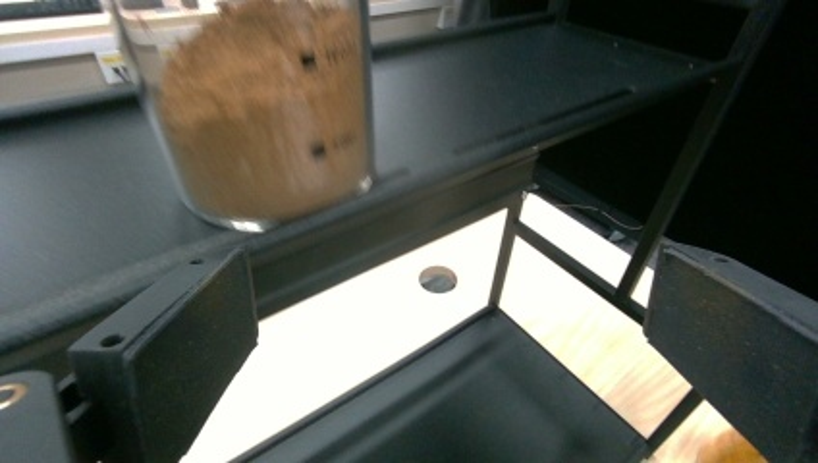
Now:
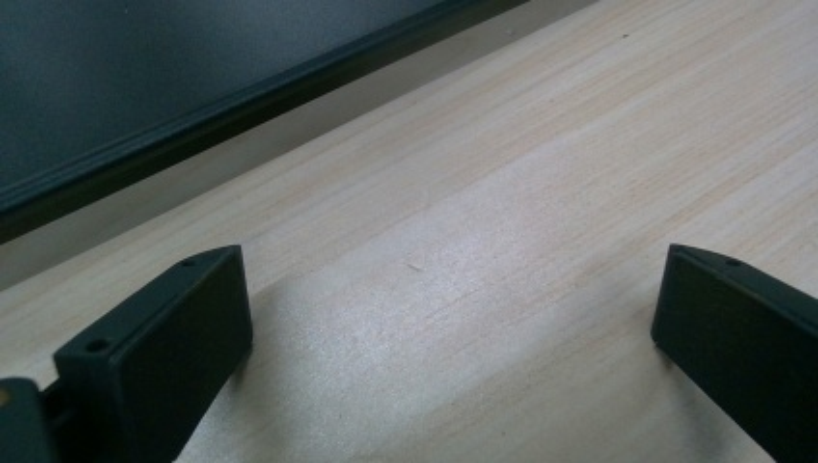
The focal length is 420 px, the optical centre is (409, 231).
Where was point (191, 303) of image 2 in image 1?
on the gripper
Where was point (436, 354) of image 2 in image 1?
out of view
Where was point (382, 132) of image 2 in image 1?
out of view
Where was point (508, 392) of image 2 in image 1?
out of view
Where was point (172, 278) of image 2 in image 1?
on the gripper
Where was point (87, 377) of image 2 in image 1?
on the gripper
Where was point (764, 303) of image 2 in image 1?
on the gripper
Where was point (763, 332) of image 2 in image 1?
on the gripper
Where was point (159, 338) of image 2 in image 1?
on the gripper
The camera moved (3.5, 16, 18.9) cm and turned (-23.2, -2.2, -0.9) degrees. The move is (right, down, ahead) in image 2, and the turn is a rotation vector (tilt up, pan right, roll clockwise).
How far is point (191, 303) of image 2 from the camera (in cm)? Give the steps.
Match in image 1: it moves with the camera, so can't triangulate
Estimated depth ~ 7.1 cm
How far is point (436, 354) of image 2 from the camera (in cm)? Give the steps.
Match in image 1: out of view, so can't triangulate
Estimated depth ~ 11.9 cm
